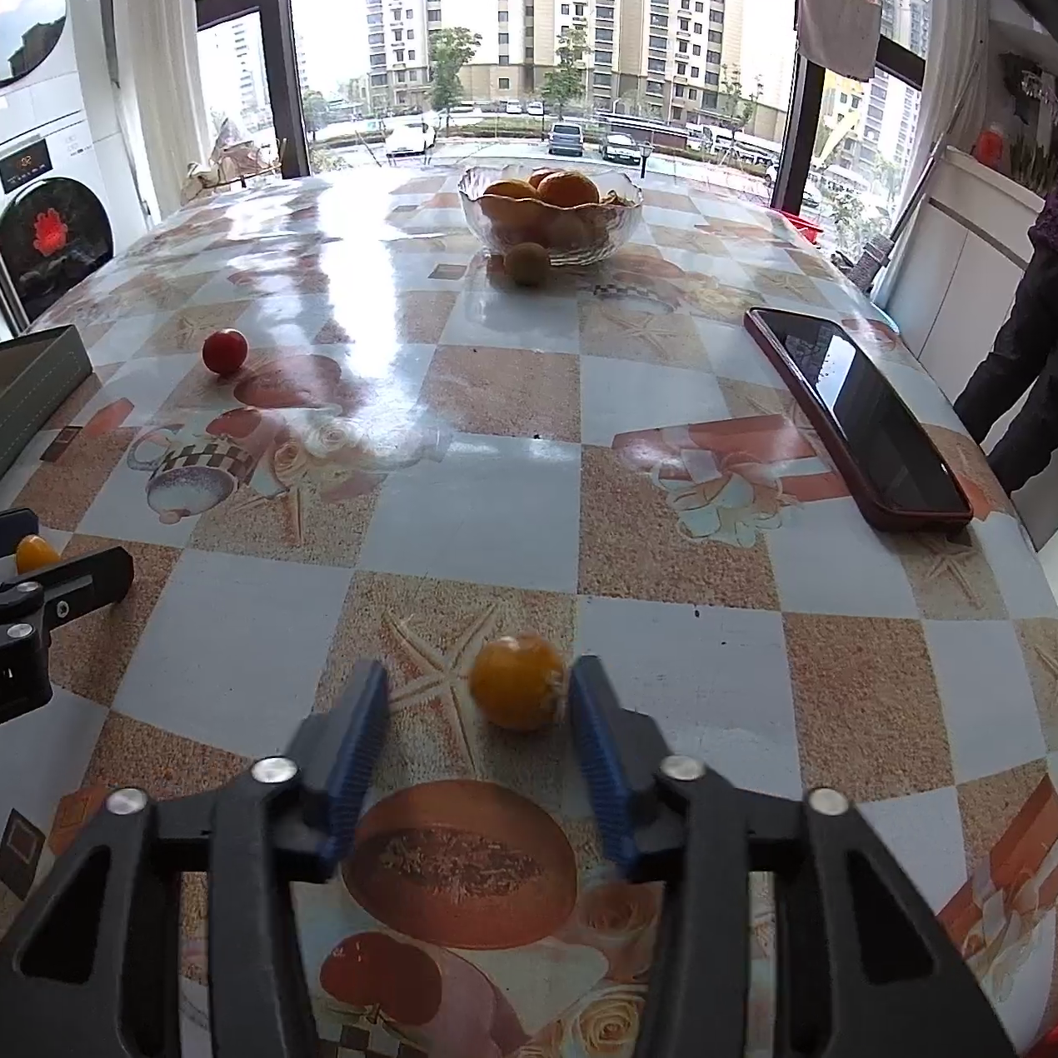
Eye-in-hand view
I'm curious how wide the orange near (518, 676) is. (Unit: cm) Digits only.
2.2
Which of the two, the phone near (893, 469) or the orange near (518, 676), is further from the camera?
phone
